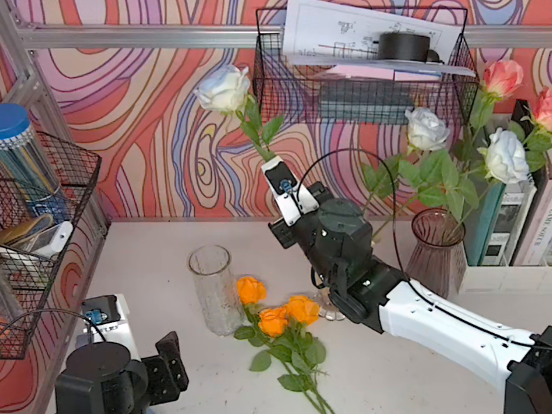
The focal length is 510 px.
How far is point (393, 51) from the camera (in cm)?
83.9
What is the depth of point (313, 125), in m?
1.09
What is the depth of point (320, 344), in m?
1.00
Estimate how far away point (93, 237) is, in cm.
124.5
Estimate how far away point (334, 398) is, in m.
0.94
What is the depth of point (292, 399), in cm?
94.3
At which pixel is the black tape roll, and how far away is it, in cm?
(404, 47), 83.5 cm
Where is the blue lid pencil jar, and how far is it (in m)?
(7, 127), 0.703 m
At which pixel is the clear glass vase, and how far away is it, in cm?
(215, 285), 90.6 cm
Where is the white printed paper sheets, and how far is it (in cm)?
(313, 28), 86.5 cm
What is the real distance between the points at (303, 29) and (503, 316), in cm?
67.9
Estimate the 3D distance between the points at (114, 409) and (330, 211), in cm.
32.6
